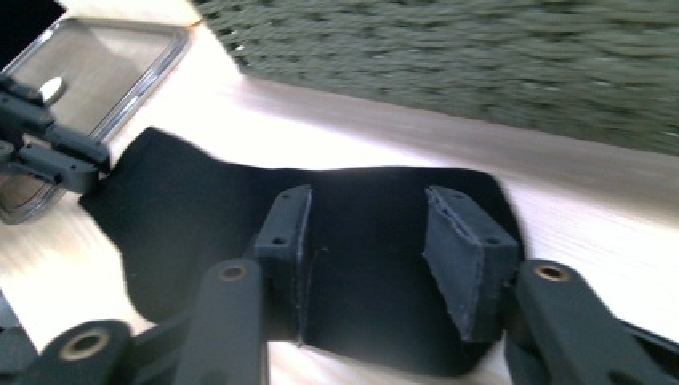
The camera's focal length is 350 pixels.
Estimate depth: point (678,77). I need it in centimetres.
approx. 10.2 centimetres
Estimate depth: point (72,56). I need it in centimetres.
approx. 38.2 centimetres
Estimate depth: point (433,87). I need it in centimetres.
approx. 15.7 centimetres
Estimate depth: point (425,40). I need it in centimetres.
approx. 13.9 centimetres
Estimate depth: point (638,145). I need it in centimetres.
approx. 12.7 centimetres
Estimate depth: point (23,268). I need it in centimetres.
approx. 22.5 centimetres
